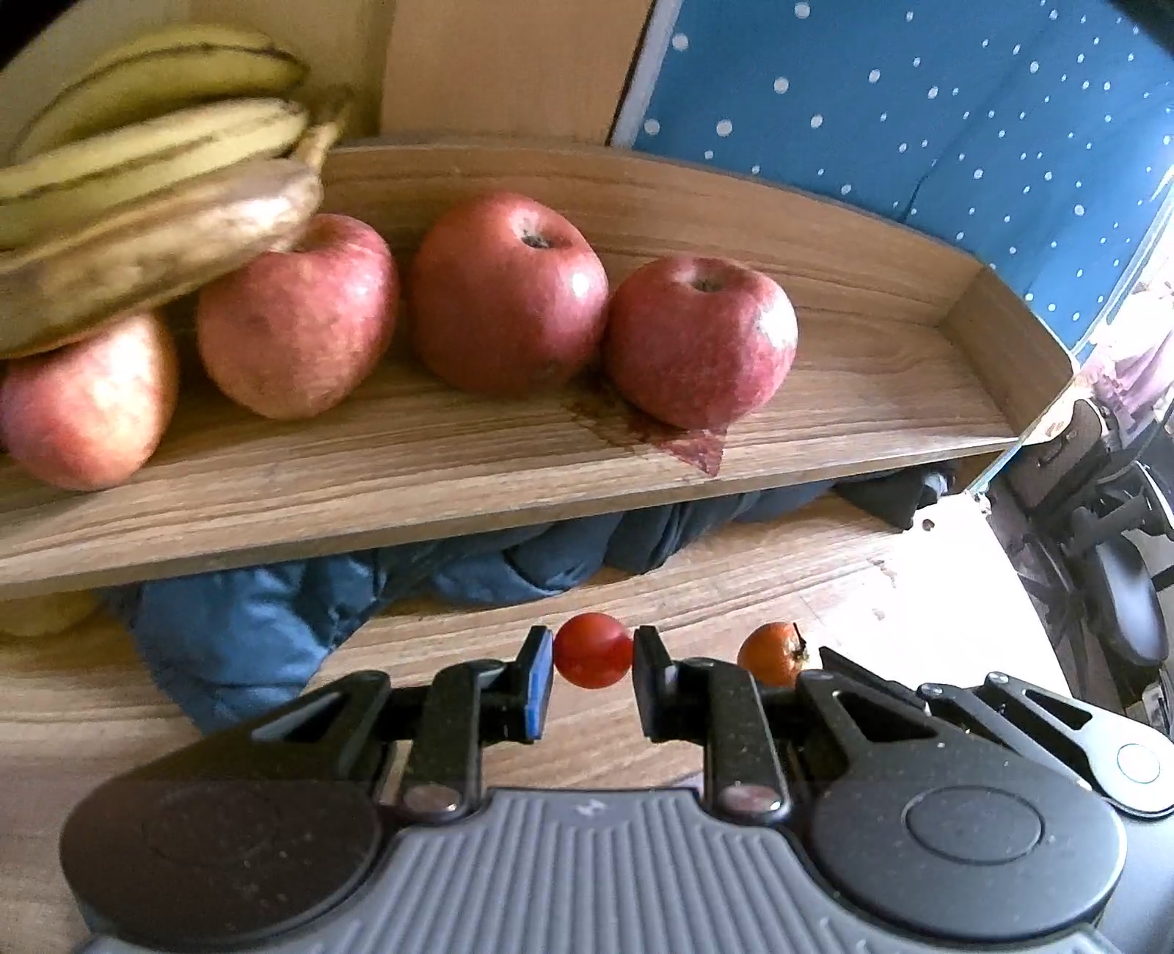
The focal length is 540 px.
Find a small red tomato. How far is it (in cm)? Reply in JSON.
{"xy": [593, 643], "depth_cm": 14.8}
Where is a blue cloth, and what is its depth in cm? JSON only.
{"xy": [845, 120], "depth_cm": 18.4}
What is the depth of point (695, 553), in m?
0.252
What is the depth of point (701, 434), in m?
0.201
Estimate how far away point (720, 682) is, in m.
0.089
